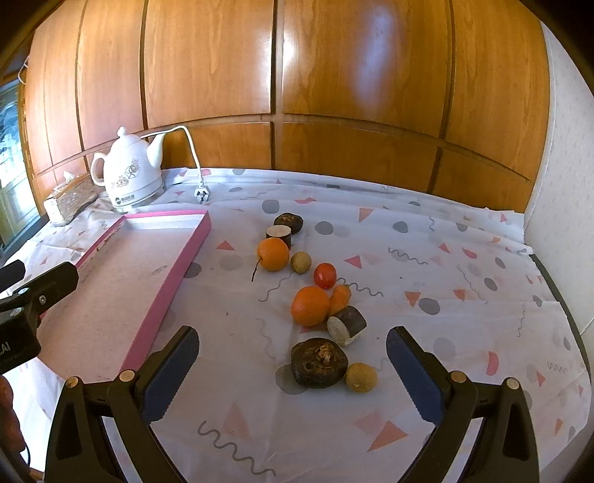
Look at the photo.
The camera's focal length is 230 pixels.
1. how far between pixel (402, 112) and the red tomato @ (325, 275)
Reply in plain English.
Taking depth into account, pixel (402, 112) and the red tomato @ (325, 275) are 0.414 metres apart.
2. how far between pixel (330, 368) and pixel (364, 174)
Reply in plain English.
Taking depth into account, pixel (330, 368) and pixel (364, 174) are 0.454 metres apart.
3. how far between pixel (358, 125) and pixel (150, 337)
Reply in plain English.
Taking depth into account, pixel (358, 125) and pixel (150, 337) are 0.523 metres apart.
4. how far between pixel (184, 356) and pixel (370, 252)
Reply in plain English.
Taking depth into account, pixel (184, 356) and pixel (370, 252) are 0.294 metres apart.
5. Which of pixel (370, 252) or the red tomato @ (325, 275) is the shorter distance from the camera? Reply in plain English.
Checking pixel (370, 252) against the red tomato @ (325, 275), the one with less depth is the red tomato @ (325, 275).
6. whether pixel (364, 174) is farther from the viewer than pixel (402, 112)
yes
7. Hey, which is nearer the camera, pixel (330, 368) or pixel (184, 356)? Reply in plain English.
Of pixel (184, 356) and pixel (330, 368), the one nearer the lens is pixel (184, 356).
